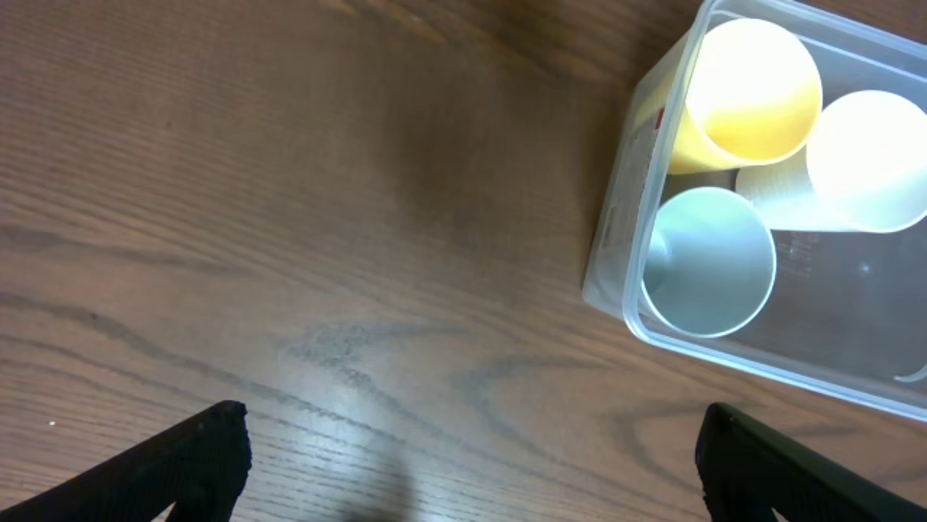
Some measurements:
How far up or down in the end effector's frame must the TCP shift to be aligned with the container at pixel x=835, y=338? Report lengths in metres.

Down: 0.128 m.

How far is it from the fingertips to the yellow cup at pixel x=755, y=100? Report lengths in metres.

Around 0.270 m.

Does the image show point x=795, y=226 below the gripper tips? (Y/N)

N.

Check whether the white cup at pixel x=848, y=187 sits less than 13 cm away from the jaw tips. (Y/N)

N.

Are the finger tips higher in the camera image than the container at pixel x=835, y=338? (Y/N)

N.

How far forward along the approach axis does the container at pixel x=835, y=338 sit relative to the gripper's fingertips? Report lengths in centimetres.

Around 21.1 cm.

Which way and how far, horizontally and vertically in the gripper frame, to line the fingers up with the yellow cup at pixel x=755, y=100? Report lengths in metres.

Right: 0.165 m; up: 0.037 m.

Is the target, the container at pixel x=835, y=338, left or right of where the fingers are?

Right.

